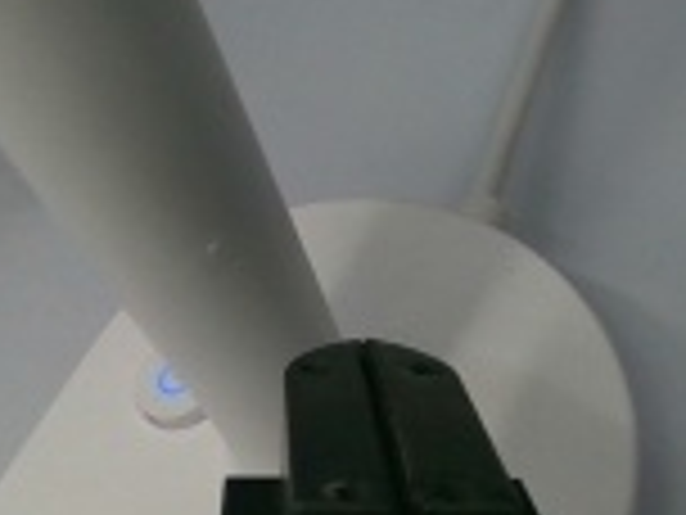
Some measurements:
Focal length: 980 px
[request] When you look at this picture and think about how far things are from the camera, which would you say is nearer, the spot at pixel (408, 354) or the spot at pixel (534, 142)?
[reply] spot at pixel (408, 354)
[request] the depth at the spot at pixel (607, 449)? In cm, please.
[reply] 14.5
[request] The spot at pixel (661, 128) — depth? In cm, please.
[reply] 20.9
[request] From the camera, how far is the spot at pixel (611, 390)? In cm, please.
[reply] 15.0
